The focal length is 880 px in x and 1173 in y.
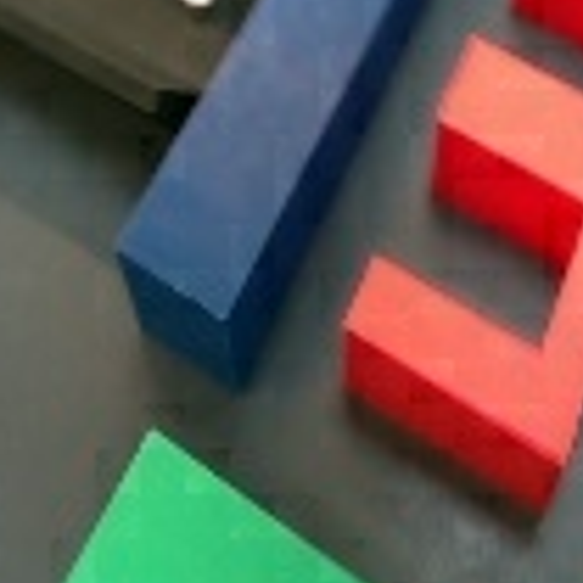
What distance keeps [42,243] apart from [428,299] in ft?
0.431

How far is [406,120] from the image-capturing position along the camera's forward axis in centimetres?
31.0

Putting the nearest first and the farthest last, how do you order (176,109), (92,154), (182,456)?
(182,456)
(176,109)
(92,154)

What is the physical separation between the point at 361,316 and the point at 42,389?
10.2 centimetres

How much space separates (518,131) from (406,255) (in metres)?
0.048

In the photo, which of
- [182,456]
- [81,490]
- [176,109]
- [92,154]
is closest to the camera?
[182,456]

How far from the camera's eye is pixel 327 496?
261 millimetres

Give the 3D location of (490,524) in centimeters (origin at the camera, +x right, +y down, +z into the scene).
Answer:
(5.9, 5.1, 25.4)

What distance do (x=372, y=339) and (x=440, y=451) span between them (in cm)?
3.9

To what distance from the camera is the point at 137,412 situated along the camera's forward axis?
0.900ft

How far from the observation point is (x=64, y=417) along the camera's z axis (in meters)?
0.275

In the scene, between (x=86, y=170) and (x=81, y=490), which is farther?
(x=86, y=170)

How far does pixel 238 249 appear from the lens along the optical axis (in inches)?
9.85

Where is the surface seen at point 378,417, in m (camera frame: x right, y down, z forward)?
(0.027, 0.029, 0.269)

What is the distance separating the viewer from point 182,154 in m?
0.263

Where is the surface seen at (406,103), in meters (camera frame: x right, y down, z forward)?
(0.042, -0.051, 0.313)

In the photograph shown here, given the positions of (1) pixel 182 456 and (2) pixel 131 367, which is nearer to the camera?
(1) pixel 182 456

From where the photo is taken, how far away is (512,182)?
0.272m

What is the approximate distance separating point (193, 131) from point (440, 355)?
90 mm

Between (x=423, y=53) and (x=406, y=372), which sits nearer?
(x=406, y=372)

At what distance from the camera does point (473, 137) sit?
0.885 ft

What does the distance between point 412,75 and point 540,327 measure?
0.288ft

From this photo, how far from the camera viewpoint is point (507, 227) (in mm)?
287
